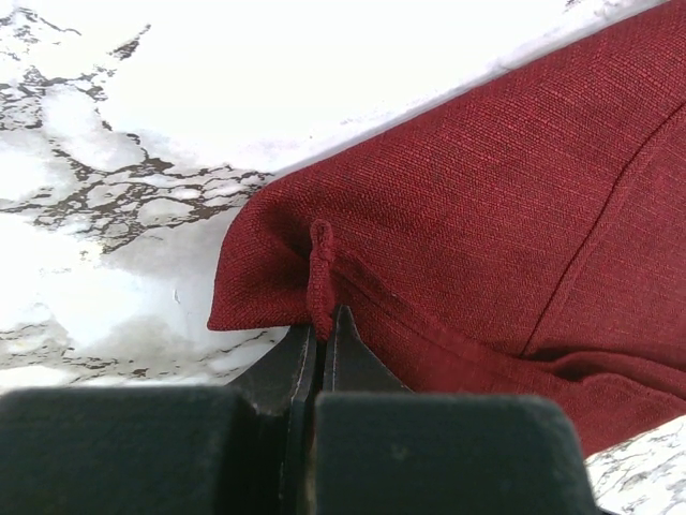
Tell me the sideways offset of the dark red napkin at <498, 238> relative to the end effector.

right: 66 mm

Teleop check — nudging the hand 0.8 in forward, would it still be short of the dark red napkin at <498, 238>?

yep

